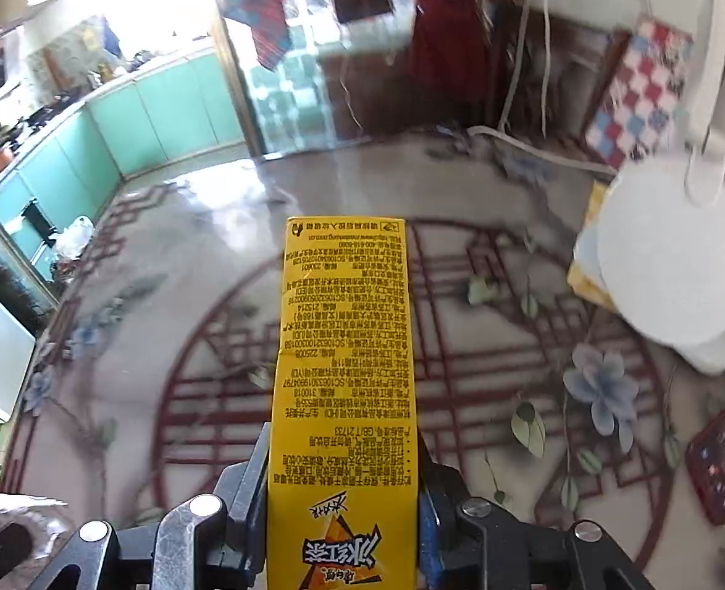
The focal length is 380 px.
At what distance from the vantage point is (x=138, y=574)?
0.053 meters

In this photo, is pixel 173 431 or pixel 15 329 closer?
pixel 173 431

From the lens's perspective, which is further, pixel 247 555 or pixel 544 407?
pixel 544 407

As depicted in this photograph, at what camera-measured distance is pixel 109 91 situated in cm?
188.9

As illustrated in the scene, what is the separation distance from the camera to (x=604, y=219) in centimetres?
28.6

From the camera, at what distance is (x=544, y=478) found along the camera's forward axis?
0.720 feet

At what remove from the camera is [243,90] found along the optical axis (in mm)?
915

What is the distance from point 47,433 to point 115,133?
8.737 feet

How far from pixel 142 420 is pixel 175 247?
23.6 centimetres

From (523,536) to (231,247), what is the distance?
41.7 centimetres

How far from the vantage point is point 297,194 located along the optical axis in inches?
18.65

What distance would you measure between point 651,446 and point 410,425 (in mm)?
263

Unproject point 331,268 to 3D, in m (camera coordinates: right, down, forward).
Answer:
(-0.009, -0.008, 0.111)

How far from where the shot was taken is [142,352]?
33.2 cm

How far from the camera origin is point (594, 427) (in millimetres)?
237

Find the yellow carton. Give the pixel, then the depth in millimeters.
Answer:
[345, 412], 92 millimeters

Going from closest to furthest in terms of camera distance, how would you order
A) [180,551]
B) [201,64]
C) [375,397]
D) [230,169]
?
[180,551] < [375,397] < [230,169] < [201,64]

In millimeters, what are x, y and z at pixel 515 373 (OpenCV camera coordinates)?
(120, 59, 277)
